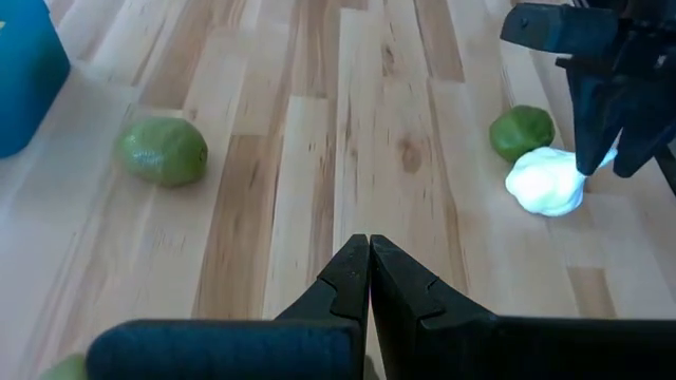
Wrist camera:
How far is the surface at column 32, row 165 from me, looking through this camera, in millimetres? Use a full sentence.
The estimated depth of the surface at column 32, row 165 from the camera is 248 millimetres.

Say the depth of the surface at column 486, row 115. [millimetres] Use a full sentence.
The surface at column 486, row 115 sits 331 millimetres from the camera.

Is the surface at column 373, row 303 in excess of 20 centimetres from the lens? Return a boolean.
False

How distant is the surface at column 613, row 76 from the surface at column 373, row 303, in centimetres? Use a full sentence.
The distance separating the surface at column 373, row 303 and the surface at column 613, row 76 is roughly 20.1 centimetres.

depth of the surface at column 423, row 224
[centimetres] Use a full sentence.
The camera is separated from the surface at column 423, row 224 by 26.5 centimetres.

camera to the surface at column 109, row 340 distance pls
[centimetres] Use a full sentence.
From the viewpoint of this photo, the surface at column 109, row 340 is 3.5 centimetres away.

